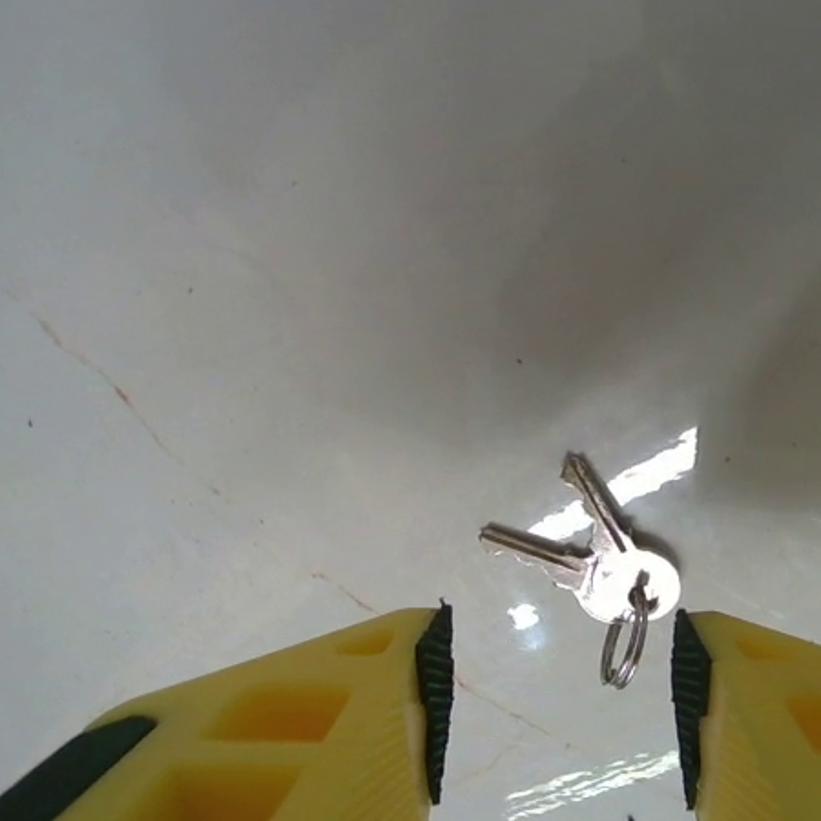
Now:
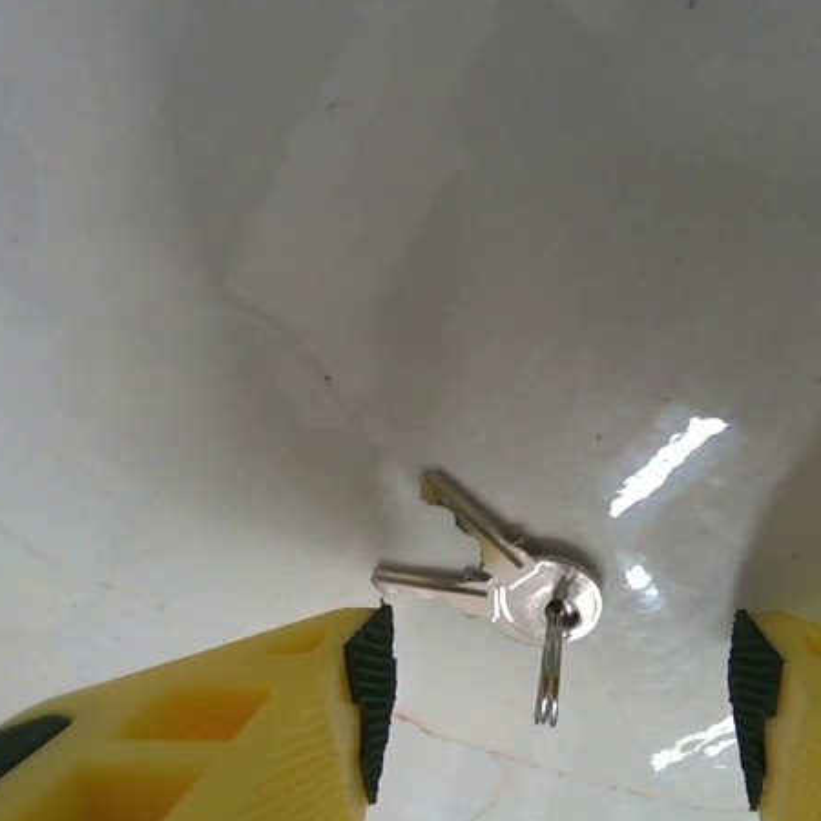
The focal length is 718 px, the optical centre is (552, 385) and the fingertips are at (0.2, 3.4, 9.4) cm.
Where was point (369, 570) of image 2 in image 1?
[478, 529]
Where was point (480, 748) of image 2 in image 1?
[503, 710]
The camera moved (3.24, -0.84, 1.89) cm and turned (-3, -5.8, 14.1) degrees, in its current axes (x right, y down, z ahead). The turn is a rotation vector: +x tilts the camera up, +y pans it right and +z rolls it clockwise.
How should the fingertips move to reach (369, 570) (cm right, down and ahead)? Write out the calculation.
Same point in image 1: (478, 529)
Lens distortion: small
With the camera's turn undone = (478, 529) rotated by (3, 5.8, -14.1) degrees = (583, 495)
Disparity in x = 583 − 369 = 214 px
Pixels from centre = 583 − 552 = 31 px
Depth = (focal length × move right − pixels from centre × move ahead) ÷ disparity = (718 × 3.24 − 31 × 1.89) ÷ 214 = (2326.32 − 58.59) ÷ 214 = 2267.73 ÷ 214 = 10.6 cm
Right of the camera = (x − centre x) × depth ÷ focal length = (369 − 552) × 10.6 ÷ 718 = -2.7 cm
Down from the camera = (y − centre y) × depth ÷ focal length = (570 − 385) × 10.6 ÷ 718 = 2.7 cm
Offset = (right, down, depth) − fingertips = (-2.7, 2.7, 10.6) − (0.2, 3.4, 9.4) = (-2.9, -0.7, 1.2) cm
Between the fingers? maybe
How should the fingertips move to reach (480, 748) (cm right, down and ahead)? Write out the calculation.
Same point in image 1: (503, 710)
Lens distortion: small
With the camera's turn undone = (503, 710) rotated by (3, 5.8, -14.1) degrees = (650, 660)
Disparity in x = 650 − 480 = 170 px
Pixels from centre = 650 − 552 = 98 px
Depth = (focal length × move right − pixels from centre × move ahead) ÷ disparity = (718 × 3.24 − 98 × 1.89) ÷ 170 = (2326.32 − 185.22) ÷ 170 = 2141.1 ÷ 170 = 12.6 cm
Right of the camera = (x − centre x) × depth ÷ focal length = (480 − 552) × 12.6 ÷ 718 = -1.3 cm
Down from the camera = (y − centre y) × depth ÷ focal length = (748 − 385) × 12.6 ÷ 718 = 6.4 cm
Offset = (right, down, depth) − fingertips = (-1.3, 6.4, 12.6) − (0.2, 3.4, 9.4) = (-1.5, 3.0, 3.2) cm
Between the fingers? no
